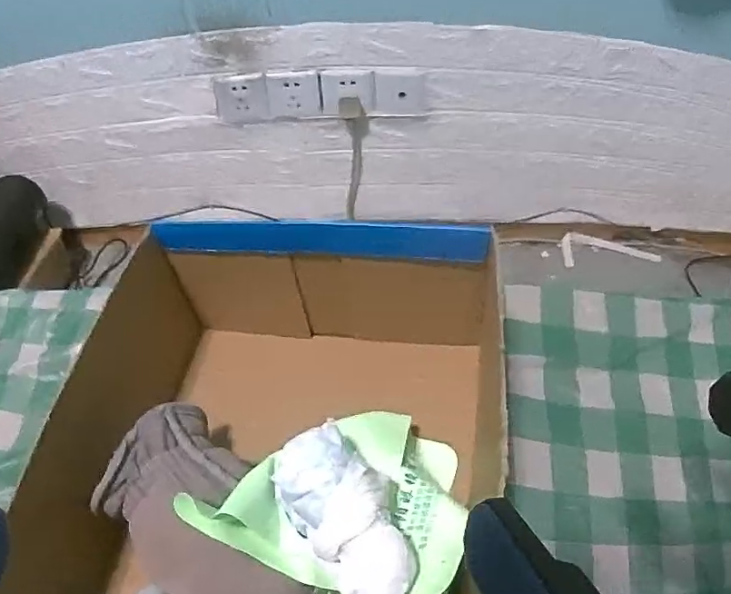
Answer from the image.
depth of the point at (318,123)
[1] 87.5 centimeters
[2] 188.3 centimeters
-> 1
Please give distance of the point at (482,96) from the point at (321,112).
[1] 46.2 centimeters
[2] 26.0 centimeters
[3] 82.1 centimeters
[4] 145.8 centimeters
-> 2
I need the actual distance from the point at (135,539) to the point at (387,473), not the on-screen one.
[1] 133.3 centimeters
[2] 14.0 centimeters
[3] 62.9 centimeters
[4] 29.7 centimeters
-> 2
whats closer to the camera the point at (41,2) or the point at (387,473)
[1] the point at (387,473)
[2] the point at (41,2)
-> 1
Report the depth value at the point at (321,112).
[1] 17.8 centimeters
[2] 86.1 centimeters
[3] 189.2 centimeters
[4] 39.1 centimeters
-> 2
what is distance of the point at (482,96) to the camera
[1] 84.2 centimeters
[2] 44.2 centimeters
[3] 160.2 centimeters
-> 1
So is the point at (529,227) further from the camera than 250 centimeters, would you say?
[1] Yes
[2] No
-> 2
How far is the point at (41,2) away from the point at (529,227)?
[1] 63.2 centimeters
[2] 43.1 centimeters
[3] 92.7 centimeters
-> 3
